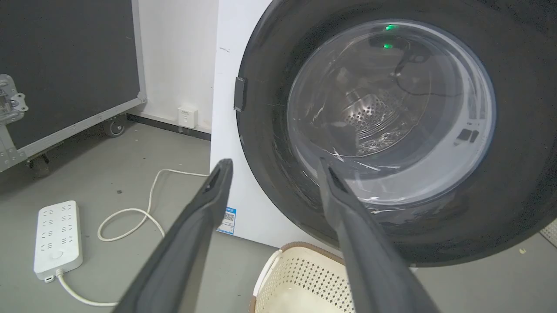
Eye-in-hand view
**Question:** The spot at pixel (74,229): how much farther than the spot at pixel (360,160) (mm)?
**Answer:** Depth difference is 107mm.

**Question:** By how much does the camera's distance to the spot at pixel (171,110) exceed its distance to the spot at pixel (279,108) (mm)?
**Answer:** Roughly 708mm farther from the camera.

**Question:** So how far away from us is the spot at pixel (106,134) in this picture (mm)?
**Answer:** It's about 1052mm away.

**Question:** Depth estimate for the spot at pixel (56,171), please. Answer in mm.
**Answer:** It's about 782mm away.

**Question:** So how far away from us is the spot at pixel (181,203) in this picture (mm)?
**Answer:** It's 754mm away.

